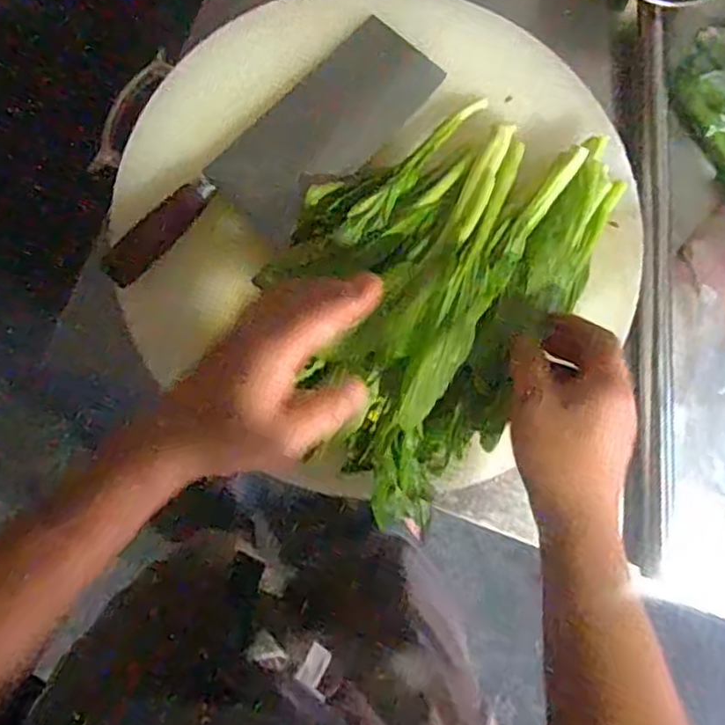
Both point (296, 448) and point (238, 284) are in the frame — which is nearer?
point (296, 448)

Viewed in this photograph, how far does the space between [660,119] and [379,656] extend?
0.499 m

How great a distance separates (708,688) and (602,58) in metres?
1.367

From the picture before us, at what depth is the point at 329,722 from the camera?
0.500 meters

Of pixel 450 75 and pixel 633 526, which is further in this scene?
pixel 633 526

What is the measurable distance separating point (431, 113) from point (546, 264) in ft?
0.512

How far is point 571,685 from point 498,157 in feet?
1.088

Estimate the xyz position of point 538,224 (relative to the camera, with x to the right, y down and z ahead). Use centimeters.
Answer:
(13.1, -10.9, 49.6)

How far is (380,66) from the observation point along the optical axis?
52.6 centimetres

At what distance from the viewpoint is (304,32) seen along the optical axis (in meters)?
0.515

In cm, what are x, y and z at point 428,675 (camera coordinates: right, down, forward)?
(4.7, 22.4, 58.4)

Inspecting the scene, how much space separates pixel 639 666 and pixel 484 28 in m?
0.465

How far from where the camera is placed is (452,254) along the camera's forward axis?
0.465 meters

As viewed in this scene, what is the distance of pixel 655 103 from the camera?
57.4cm

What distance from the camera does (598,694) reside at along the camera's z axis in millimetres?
397

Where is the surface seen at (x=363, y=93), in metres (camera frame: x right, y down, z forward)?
(0.002, -0.230, 0.524)

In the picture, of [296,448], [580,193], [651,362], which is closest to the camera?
[296,448]

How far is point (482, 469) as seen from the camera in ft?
1.683

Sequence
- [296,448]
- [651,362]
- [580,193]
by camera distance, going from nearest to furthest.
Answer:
[296,448]
[580,193]
[651,362]

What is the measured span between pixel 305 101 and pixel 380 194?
0.373ft

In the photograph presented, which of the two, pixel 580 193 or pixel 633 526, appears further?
pixel 633 526

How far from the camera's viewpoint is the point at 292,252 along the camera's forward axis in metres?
0.478

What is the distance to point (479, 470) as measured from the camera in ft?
1.679
